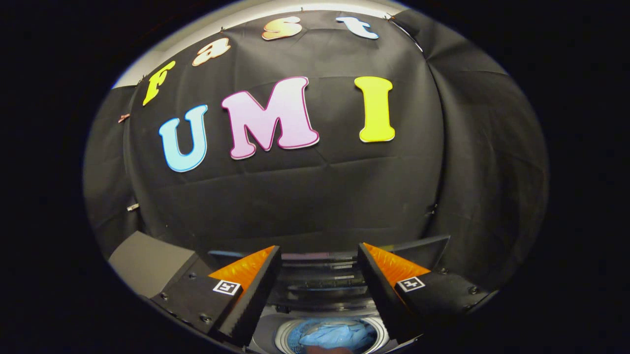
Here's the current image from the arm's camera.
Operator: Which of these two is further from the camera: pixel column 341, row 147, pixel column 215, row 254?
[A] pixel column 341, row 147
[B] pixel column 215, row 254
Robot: A
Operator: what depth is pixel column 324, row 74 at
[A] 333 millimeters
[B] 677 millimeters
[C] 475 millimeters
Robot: C
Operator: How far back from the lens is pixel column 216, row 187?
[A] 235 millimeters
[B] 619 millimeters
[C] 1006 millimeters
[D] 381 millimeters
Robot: B
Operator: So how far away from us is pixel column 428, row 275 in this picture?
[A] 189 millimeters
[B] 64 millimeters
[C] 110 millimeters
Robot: B
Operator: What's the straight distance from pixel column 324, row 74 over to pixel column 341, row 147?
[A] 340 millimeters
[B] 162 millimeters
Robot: A
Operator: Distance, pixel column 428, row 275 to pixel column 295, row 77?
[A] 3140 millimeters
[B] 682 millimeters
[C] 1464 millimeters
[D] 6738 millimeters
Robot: B
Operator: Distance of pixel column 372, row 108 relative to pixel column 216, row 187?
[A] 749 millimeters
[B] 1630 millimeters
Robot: A
